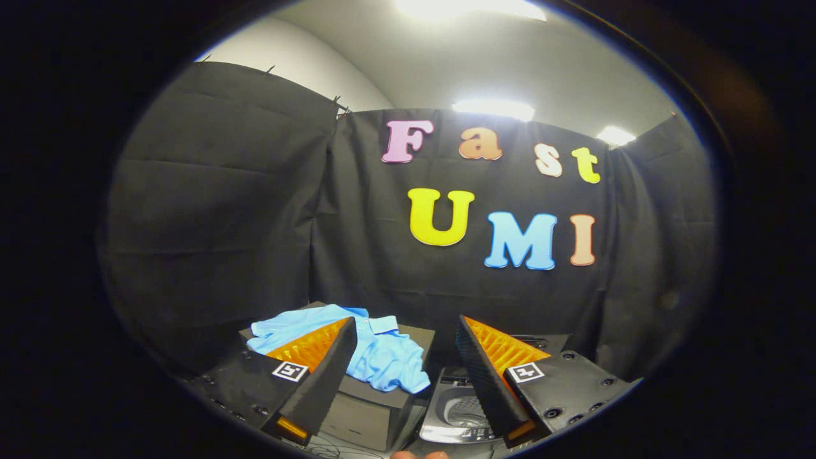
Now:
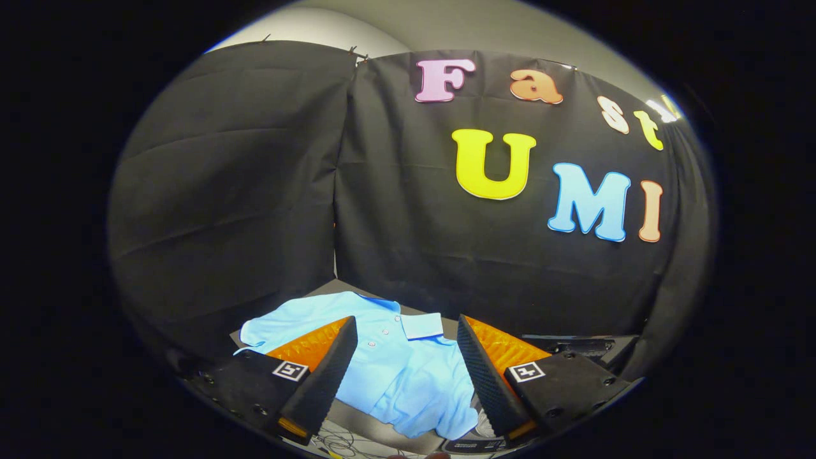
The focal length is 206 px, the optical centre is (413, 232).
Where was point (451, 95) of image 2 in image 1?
[410, 157]
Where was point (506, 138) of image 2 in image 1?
[450, 195]
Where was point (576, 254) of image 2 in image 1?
[512, 284]
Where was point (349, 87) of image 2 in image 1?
[329, 141]
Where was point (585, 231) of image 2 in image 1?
[517, 264]
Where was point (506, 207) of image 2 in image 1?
[449, 251]
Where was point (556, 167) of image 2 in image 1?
[490, 216]
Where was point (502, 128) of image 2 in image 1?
[448, 186]
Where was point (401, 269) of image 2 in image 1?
[365, 303]
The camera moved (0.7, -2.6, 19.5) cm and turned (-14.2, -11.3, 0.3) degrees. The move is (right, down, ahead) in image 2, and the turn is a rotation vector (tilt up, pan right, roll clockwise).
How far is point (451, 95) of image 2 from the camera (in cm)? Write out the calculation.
Match in image 1: (410, 157)
Lens distortion: too large to triangulate
Depth by eye ~ 65.2 cm
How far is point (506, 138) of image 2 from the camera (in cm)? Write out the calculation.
Match in image 1: (450, 195)
Lens distortion: too large to triangulate
Depth by eye ~ 65.8 cm
